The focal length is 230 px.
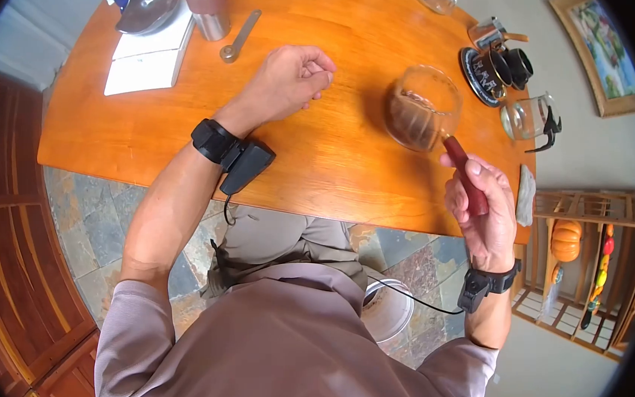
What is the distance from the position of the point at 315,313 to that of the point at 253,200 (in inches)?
8.53

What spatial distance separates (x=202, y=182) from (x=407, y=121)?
22.9cm

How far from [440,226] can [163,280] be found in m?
0.408

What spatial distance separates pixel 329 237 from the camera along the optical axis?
1.587 feet

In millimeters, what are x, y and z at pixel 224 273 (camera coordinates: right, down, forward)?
(-174, 142, 397)

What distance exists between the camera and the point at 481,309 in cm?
24.4

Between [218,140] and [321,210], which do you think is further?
[321,210]

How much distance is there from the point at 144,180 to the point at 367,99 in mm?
340

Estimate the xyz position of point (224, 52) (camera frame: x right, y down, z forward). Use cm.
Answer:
(-12.1, -19.8, 24.7)

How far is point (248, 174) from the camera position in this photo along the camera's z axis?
24.6 centimetres

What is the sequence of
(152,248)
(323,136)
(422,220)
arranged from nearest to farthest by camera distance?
(152,248) → (323,136) → (422,220)

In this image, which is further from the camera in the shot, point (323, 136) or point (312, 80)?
point (323, 136)

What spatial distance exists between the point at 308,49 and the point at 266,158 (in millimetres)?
139

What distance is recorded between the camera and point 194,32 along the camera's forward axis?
25.2cm

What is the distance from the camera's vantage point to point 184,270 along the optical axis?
0.939 meters

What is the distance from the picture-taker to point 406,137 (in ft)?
0.773

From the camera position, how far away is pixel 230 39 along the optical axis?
0.266 metres

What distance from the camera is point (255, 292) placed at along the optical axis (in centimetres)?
34.5

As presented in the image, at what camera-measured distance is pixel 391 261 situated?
45.00 inches

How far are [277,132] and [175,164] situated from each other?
133mm

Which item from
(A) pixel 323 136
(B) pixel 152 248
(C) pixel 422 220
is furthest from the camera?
(C) pixel 422 220

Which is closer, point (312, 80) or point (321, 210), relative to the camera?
point (312, 80)

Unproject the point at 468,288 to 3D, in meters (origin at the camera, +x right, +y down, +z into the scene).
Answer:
(0.171, 0.100, 0.204)
